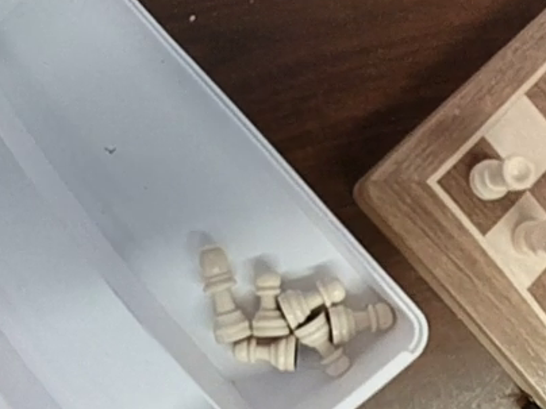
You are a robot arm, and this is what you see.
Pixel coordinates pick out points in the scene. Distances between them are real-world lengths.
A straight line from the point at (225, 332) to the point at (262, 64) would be 124 mm long.
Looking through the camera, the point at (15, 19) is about 216 mm away.
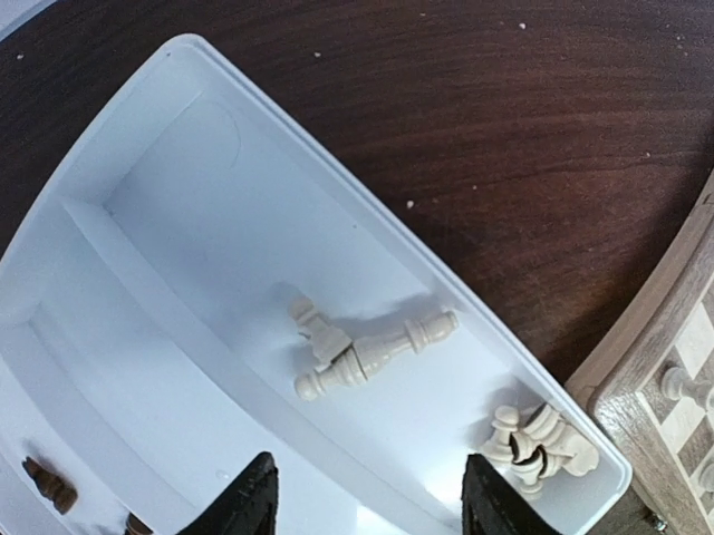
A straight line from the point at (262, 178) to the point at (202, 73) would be 52 mm long.
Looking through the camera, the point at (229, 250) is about 150 mm away.
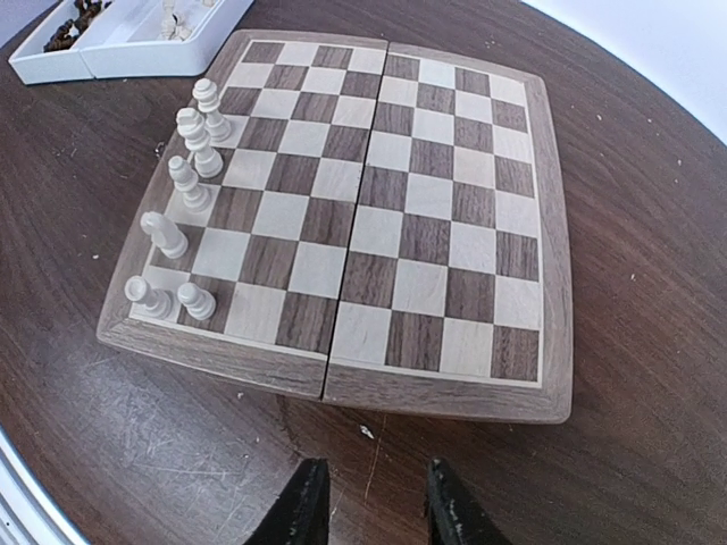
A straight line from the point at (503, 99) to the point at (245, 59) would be 215 mm long.
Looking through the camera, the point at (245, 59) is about 278 mm away.
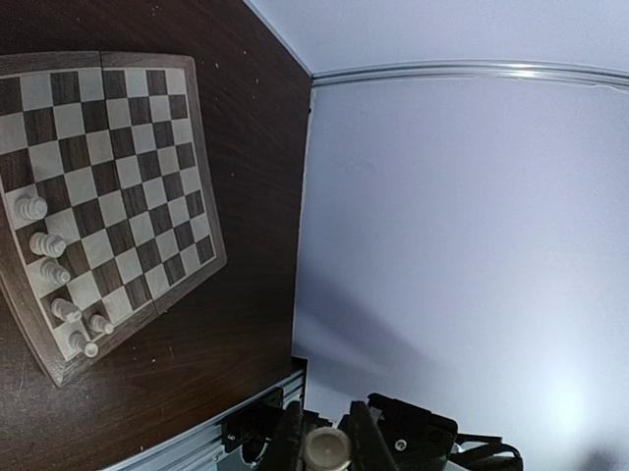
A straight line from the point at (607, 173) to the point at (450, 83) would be 427 mm long.
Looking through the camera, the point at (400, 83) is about 735 mm away.
